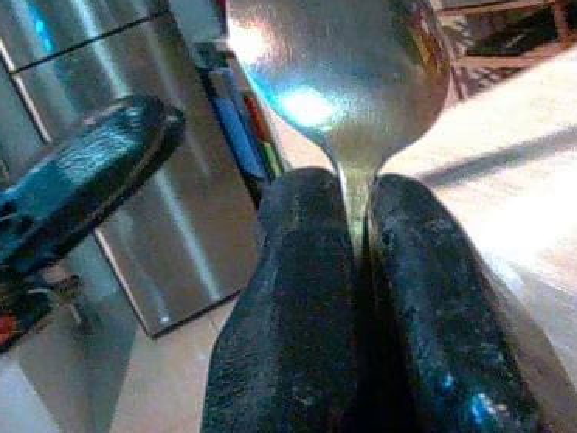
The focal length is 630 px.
Q1. Now determine: the spot at pixel (410, 273) or the spot at pixel (337, 173), which is farther from the camera?
A1. The spot at pixel (337, 173).

Q2. How far from the camera would you say the spot at pixel (407, 314) is? Use centimeters.
A2. About 6.6 centimetres.

Q3. In this picture, how far from the camera is the spot at pixel (405, 73)? Use centimeters.
A3. About 10.9 centimetres.

Q4. The spot at pixel (337, 173) and the spot at pixel (407, 314): distance? Use centimeters.
A4. About 4.2 centimetres.

Q5. In this image, is the spot at pixel (376, 61) over 20 centimetres away from the camera? Answer yes or no.
A5. No.

Q6. Can you tell how far the spot at pixel (411, 107) is from the camera? Use centimeters.
A6. About 10.8 centimetres.

Q7. Tell me if the spot at pixel (160, 115) is nearer to the camera than 40 centimetres. Answer yes or no.
A7. Yes.

